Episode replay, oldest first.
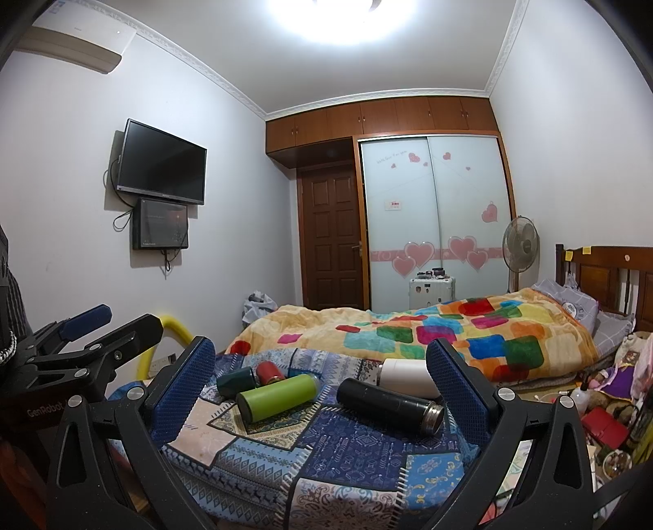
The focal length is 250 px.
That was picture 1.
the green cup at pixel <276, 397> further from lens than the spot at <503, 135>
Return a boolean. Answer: false
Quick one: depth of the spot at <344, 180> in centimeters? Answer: approximately 302cm
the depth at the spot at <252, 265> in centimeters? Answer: approximately 236cm
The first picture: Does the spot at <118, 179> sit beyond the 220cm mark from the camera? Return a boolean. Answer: false
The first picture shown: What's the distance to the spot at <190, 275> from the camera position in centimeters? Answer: approximately 158cm
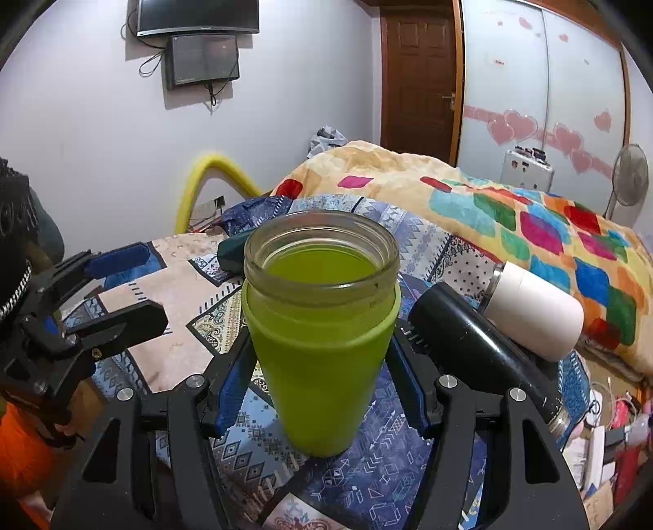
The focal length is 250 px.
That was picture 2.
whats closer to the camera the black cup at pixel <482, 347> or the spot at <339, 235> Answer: the spot at <339, 235>
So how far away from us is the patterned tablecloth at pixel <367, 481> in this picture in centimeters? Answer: approximately 14cm
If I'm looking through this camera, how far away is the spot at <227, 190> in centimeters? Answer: approximately 137cm
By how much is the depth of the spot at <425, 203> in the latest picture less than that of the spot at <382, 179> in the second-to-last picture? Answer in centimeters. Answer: 175cm
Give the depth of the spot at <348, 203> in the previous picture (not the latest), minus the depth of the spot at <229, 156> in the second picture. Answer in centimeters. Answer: 175cm
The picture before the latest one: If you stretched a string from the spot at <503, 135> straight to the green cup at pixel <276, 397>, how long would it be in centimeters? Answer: approximately 278cm
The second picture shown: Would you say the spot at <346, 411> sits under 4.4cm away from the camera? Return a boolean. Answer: false
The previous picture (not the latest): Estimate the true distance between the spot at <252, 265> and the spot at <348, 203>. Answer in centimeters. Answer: approximately 142cm
